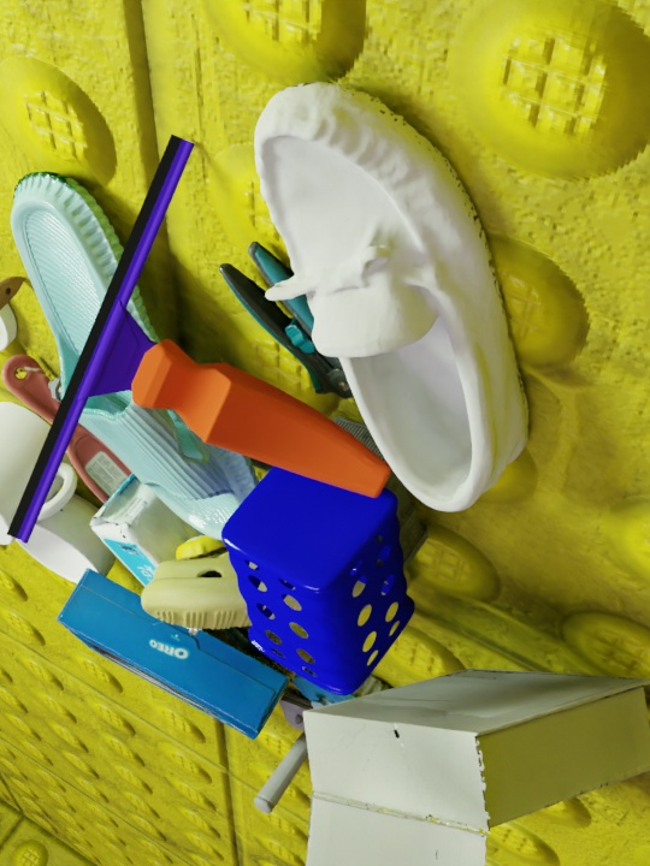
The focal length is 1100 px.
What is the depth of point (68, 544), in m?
1.013
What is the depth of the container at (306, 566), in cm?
66.7
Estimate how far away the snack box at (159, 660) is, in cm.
101.8
